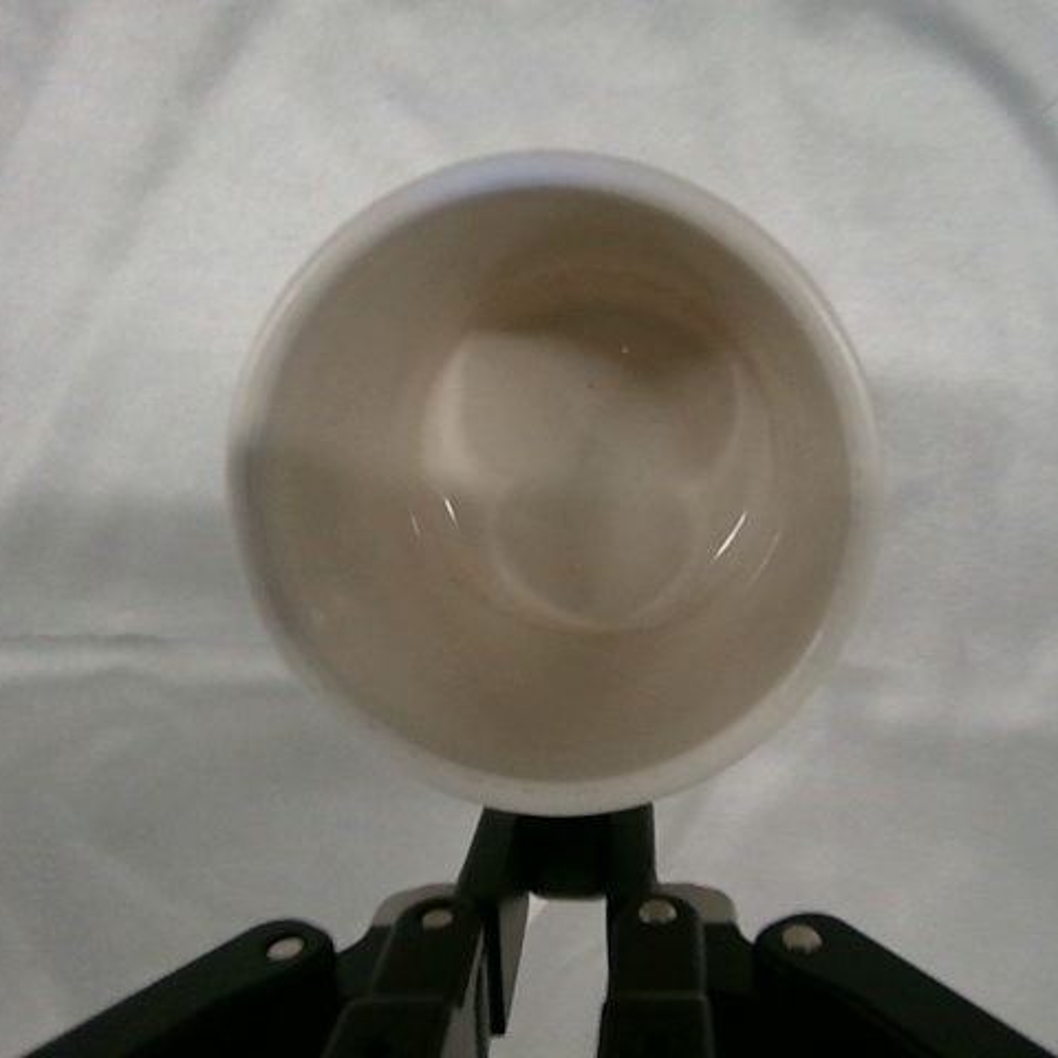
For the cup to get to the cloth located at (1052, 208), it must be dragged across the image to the right.
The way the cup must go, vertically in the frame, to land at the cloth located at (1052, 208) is up.
